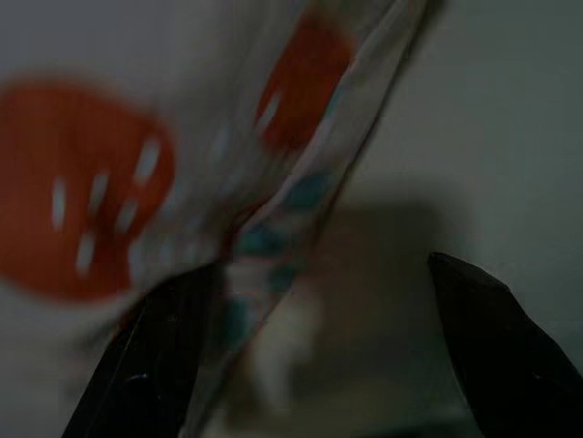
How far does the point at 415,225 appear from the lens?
122mm

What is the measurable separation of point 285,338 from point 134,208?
0.075 m

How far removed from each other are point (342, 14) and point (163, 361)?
7.8cm

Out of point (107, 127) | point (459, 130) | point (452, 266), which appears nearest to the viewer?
point (107, 127)

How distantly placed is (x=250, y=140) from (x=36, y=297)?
2.08 inches

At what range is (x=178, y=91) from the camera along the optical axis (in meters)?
0.067

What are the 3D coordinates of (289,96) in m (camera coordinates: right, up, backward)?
(0.000, 0.025, -0.078)

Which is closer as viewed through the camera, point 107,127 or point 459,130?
point 107,127

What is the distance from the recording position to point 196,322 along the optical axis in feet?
0.272

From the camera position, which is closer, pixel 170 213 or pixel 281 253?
pixel 170 213

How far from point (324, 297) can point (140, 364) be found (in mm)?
68

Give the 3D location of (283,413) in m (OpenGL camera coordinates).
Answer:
(-0.003, -0.070, -0.130)

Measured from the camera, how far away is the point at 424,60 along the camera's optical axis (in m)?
0.119

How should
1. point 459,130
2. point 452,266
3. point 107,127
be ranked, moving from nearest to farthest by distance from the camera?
point 107,127 → point 452,266 → point 459,130

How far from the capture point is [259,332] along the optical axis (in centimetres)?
12.5

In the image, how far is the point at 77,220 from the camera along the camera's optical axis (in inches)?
2.69

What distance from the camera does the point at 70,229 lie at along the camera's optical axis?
6.9cm

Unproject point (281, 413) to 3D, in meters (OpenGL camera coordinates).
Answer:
(-0.003, -0.070, -0.130)

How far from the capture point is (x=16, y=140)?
64mm

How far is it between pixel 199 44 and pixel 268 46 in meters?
0.014

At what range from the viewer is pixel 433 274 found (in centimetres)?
10.4

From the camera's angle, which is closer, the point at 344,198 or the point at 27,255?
the point at 27,255
